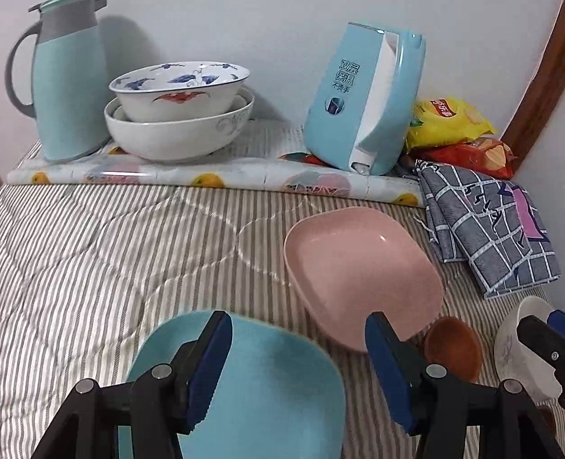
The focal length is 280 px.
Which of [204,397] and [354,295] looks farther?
[354,295]

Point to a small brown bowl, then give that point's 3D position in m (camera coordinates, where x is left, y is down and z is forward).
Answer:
(454, 346), at (-0.161, 0.108, 0.208)

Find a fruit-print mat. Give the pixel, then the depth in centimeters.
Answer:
[212,177], 29.9 centimeters

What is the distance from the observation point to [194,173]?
296 millimetres

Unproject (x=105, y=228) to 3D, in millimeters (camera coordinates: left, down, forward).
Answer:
(188, -4, 253)

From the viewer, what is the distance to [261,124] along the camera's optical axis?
43.6 cm

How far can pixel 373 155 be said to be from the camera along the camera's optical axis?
1.086 ft

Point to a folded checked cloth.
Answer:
[488, 226]

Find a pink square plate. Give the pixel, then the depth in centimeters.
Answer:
(362, 271), 27.1 centimeters

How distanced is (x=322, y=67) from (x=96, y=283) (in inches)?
16.96

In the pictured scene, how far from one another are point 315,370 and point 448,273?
216mm

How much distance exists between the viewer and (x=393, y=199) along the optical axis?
13.19 inches

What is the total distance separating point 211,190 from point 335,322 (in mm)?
197

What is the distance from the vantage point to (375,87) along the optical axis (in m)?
0.27

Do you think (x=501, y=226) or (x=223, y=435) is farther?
(x=501, y=226)

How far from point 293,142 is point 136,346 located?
343mm

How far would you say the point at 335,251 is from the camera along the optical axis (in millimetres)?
282

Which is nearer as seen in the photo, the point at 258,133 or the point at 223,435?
the point at 223,435

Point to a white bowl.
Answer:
(518, 347)

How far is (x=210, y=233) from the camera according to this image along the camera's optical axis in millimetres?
272

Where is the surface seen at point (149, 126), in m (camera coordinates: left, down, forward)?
(0.134, -0.104, 0.243)

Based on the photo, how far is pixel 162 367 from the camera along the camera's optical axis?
0.244 feet

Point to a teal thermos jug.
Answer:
(66,77)
